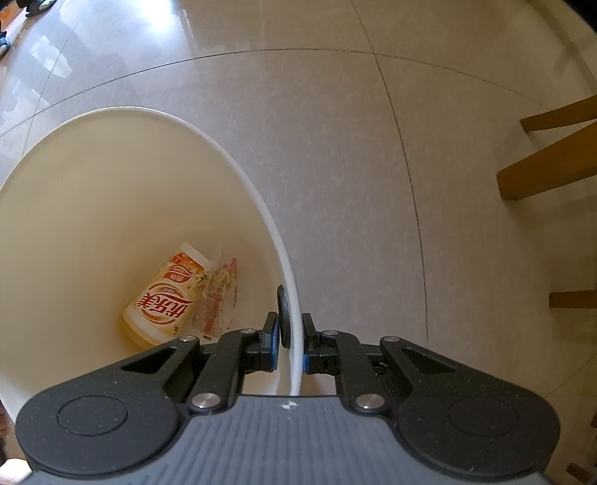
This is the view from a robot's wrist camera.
**Question:** Next, the distance between the surface at [468, 136] and the surface at [436, 185]. (Unit: m)
**Answer:** 0.171

**Question:** Checking: how far is the surface at [425, 224] from the surface at [384, 244]? (Unit: m)
**Answer:** 0.091

**Question:** Tell me how far into the scene the surface at [436, 185] sits, measured from the camera. (Unit: m)
**Answer:** 0.451

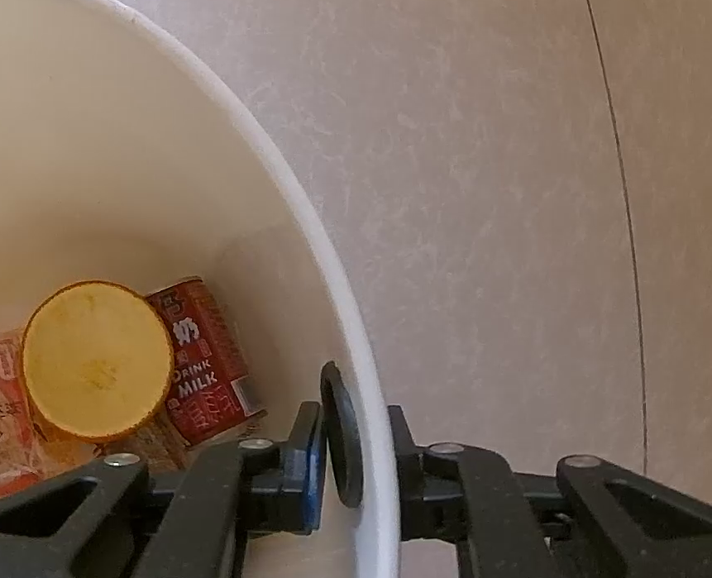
**Question:** Next, the distance between the surface at [604, 516] and the surface at [398, 66]. (Unit: m)
**Answer:** 0.348

**Question:** Checking: how far is the surface at [469, 353] from the surface at [605, 64]? (Unit: m)
**Answer:** 0.234

**Question:** Tell me how far into the scene the surface at [469, 353] sits, measured from the camera. (Unit: m)
**Answer:** 0.362

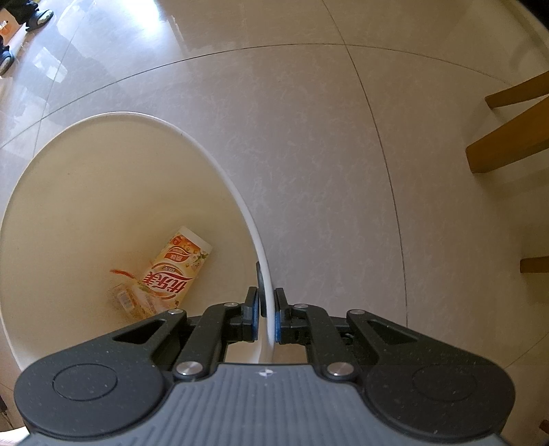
**Question:** Next, the distance between the surface at [359, 165] and the surface at [201, 38]. (Unit: m)
**Answer:** 0.483

**Question:** Checking: how far is the surface at [336, 64] from the surface at [422, 64]? (Unit: m)
**Answer:** 0.259

**Question:** Tell me how far into the scene the surface at [201, 38] sits, measured from the camera. (Unit: m)
**Answer:** 0.474

